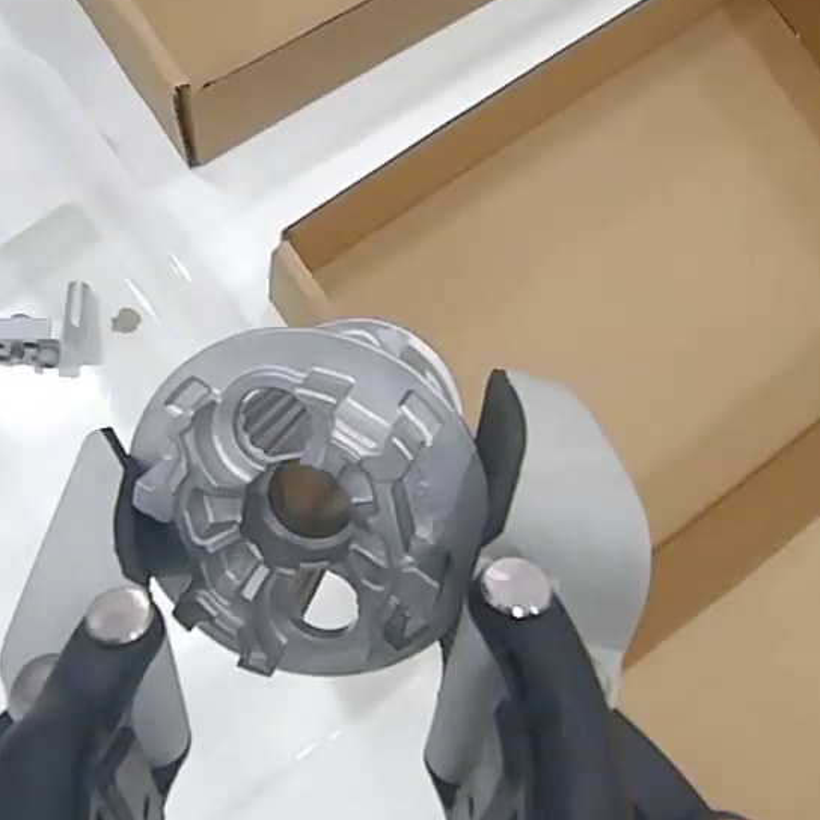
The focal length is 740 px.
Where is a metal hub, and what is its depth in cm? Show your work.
Location: (303, 457)
Opposite edges: (253, 331), (374, 669)
Apparent size = √((374 - 253)² + (669 - 331)²) = 359 px
Physical size ≈ 5.6 cm
Distance = focal length · physical size / apparent size = 740 · 5.6 / 359 = 11.5 cm
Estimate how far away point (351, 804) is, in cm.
31.5
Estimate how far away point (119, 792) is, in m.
0.08
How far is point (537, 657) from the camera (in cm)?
8.0
